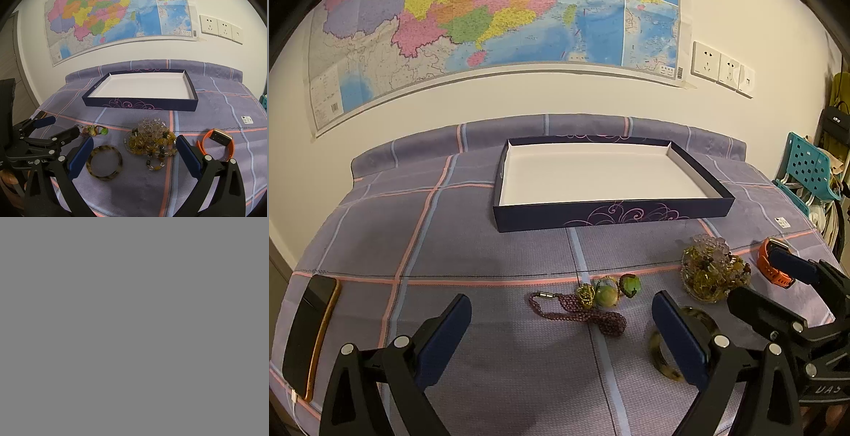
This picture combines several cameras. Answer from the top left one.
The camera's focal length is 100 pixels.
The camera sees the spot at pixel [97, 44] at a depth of 0.425 m.
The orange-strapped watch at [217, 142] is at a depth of 0.129 m.
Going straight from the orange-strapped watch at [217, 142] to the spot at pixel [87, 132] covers 0.254 m.
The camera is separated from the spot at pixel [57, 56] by 0.516 m.
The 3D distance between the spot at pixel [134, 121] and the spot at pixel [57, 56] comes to 0.748 m.
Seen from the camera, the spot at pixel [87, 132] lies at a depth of 0.197 m.
